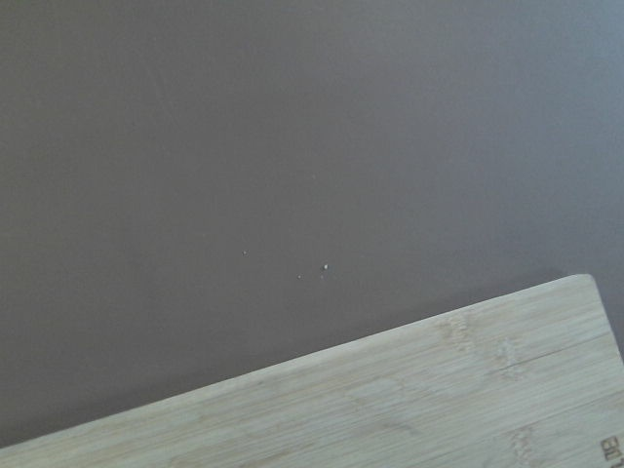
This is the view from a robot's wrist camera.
[request] Work out whether pixel x=445, y=15 or pixel x=104, y=371 is the more distant one.
[reply] Pixel x=445, y=15.
[request] Distance from pixel x=104, y=371 to pixel x=275, y=61? No need to be exact.
[reply] 0.18 m.
[request] Pixel x=193, y=112 is how far from the camera? No need to be exact.
[reply] 0.23 m.
[request] Checking: how far is pixel x=466, y=213 from my camera right now? No need to be exact.
[reply] 0.25 m.
[request] Pixel x=579, y=162 is how far from the camera? No need to be exact.
[reply] 0.26 m.
